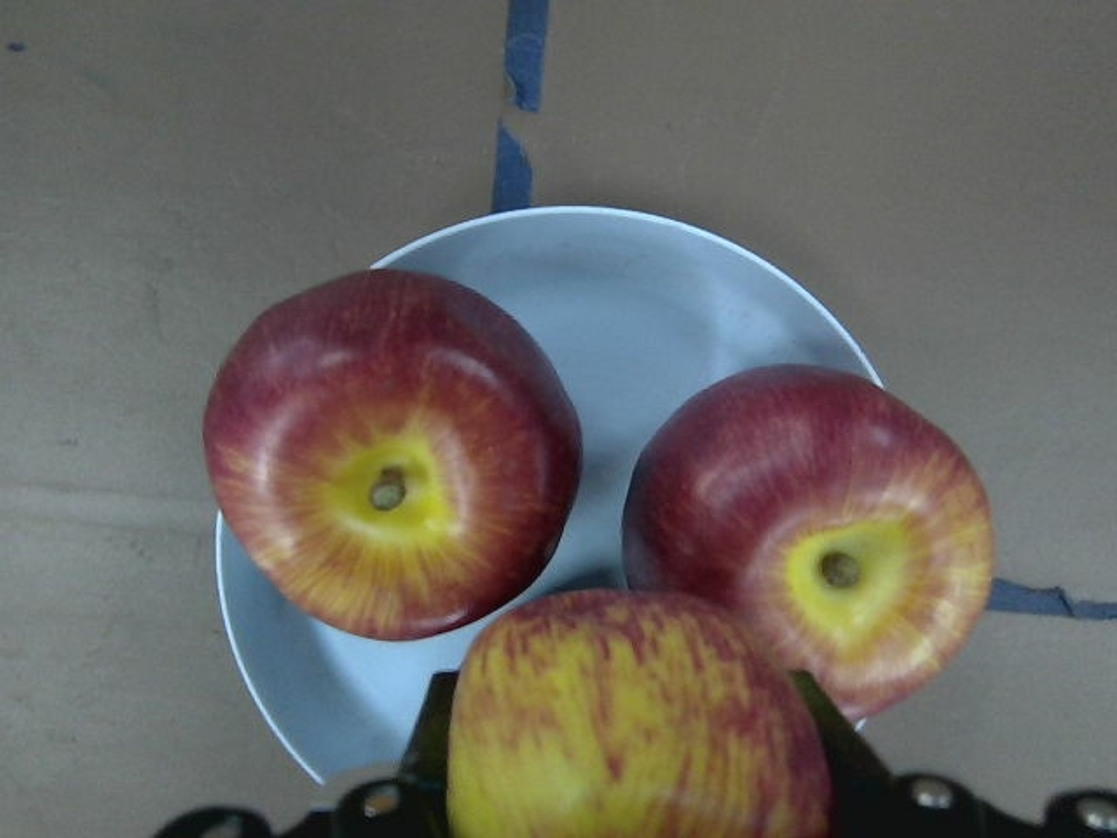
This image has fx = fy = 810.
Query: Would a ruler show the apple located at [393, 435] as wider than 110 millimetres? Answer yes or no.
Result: No
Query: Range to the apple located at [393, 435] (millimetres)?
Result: 151 millimetres
